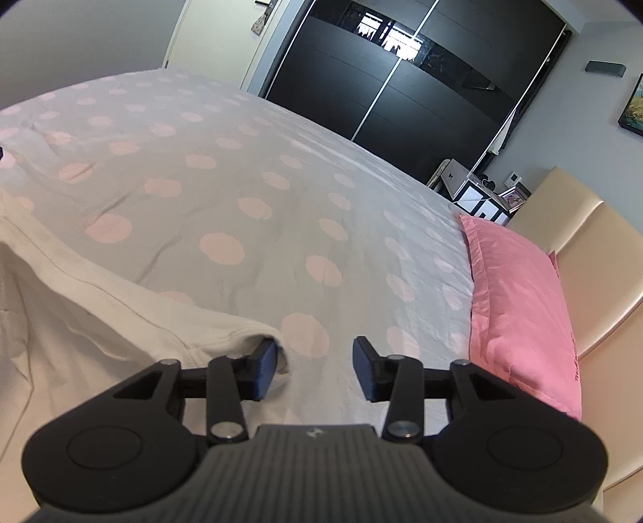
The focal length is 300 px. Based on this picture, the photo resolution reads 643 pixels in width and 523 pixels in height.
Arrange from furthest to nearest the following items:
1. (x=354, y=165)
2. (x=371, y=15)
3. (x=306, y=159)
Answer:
(x=371, y=15) > (x=354, y=165) > (x=306, y=159)

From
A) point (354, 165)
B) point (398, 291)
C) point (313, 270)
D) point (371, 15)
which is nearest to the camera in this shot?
point (313, 270)

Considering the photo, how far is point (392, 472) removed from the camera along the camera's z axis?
0.043 metres

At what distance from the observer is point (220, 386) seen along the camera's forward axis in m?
0.074

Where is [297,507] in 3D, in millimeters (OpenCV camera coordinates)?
(-3, 37, 36)

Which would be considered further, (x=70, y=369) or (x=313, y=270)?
(x=313, y=270)

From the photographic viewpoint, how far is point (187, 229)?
1.428ft

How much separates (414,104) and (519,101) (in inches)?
33.38

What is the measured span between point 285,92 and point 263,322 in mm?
2124

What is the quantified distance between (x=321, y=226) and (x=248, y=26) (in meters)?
2.046

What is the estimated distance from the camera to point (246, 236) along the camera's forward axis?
0.490 metres

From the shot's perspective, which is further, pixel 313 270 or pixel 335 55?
pixel 335 55

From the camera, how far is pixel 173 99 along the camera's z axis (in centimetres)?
79.6

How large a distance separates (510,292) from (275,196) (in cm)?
62.7

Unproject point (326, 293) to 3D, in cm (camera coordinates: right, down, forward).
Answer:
(1.6, 3.5, 48.3)

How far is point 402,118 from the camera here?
1913 millimetres

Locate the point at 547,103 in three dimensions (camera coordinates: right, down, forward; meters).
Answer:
(1.619, -1.172, 1.381)

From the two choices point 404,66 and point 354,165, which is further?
point 404,66

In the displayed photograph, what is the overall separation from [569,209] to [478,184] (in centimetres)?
56.3

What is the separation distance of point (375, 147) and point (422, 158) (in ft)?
1.199

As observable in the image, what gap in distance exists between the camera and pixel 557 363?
520mm

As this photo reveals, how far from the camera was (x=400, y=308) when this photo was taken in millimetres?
546

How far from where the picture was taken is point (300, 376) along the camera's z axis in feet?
1.164
